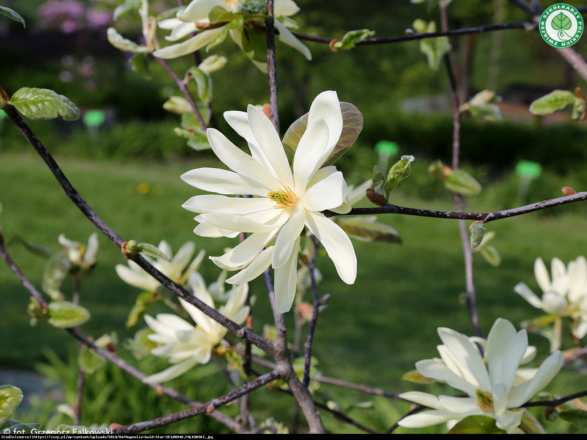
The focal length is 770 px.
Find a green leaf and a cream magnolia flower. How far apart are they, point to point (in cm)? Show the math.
Green leaf: at (345, 135), depth ~ 39.1 cm
Cream magnolia flower: at (275, 197), depth ~ 39.4 cm
Difference across the image ~ 4.7 cm
Depth difference = 39.4 - 39.1 = 0.3 cm
Distance = sqrt(difference across the image**2 + depth difference**2) = sqrt(4.7**2 + 0.3**2) = 4.7 cm
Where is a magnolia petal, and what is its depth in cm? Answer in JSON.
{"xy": [223, 182], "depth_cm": 40.1}
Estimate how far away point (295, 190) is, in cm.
39.1
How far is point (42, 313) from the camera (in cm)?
54.5
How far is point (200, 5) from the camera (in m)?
0.459
